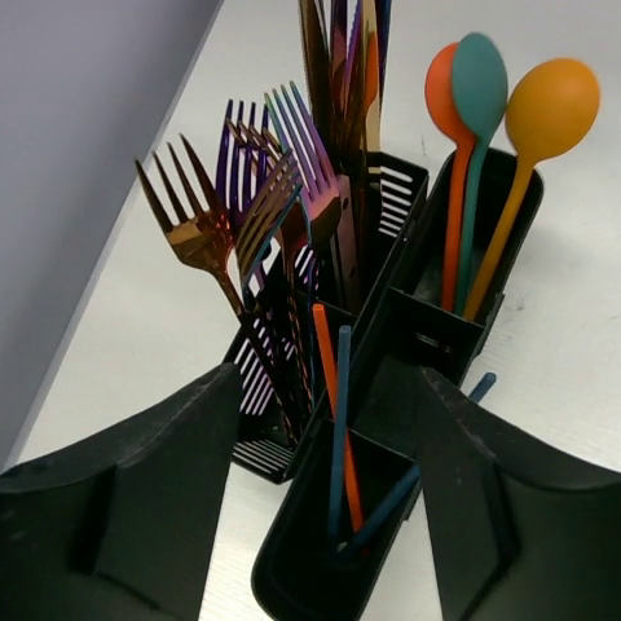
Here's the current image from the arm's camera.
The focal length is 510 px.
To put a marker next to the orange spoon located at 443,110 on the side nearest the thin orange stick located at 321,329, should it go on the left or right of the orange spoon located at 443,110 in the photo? Left.
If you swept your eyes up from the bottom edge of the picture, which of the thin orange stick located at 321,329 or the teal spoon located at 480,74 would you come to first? The thin orange stick.
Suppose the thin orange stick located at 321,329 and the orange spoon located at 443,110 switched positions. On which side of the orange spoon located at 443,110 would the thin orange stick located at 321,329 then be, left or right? Right.
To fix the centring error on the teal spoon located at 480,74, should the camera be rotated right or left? Right.
